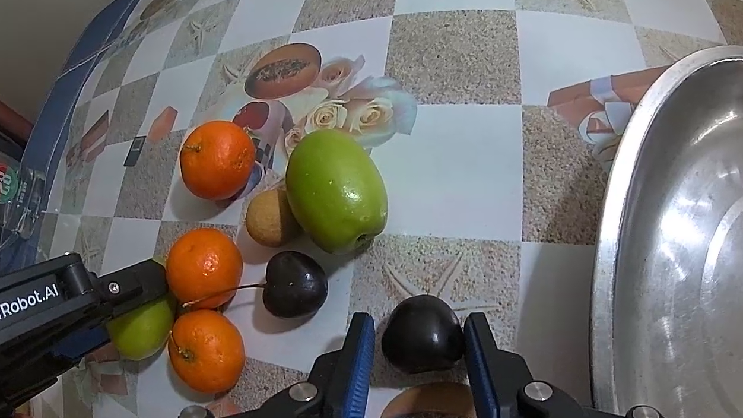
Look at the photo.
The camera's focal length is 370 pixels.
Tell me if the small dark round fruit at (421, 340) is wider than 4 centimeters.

No.

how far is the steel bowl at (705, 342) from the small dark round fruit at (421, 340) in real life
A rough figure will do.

Roughly 11 centimeters.

